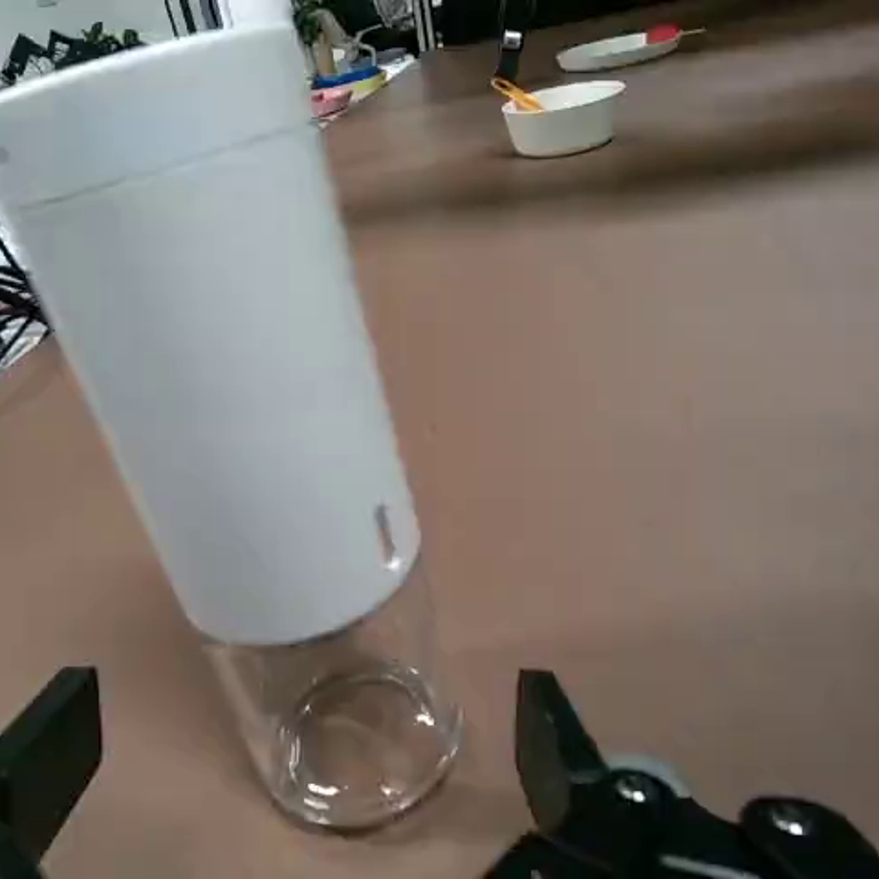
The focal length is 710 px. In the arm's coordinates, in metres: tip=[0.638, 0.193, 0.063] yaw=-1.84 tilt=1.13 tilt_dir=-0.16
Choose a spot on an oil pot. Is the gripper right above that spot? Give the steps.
Oil pot: at (259, 401)
Going straight down, the gripper lands at: (313, 680)
Gap right in the picture ≈ 0.007 m (as if seen from straight overhead; perspective puts the point's pixel left of the landing spot)
Gap up in the picture ≈ 0.008 m
Picture right, in the arm's axes = (cos(yaw), sin(yaw)) = (cos(-1.84), sin(-1.84)) = (-0.266, -0.964)
Picture up, in the arm's axes = (-sin(yaw), cos(yaw)) = (0.964, -0.266)
Move = gap right × picture right + gap up × picture up = 0.007 × (-0.266, -0.964) + 0.008 × (0.964, -0.266) = (0.006, -0.009) m
New position = tip + move = (0.638, 0.193) + (0.006, -0.009) = (0.644, 0.184) m
Distance to move = √(0.006² + (-0.009)²) = 0.011 m
Lined up (within 0.02 m)? 0.011 < 0.02, so yes
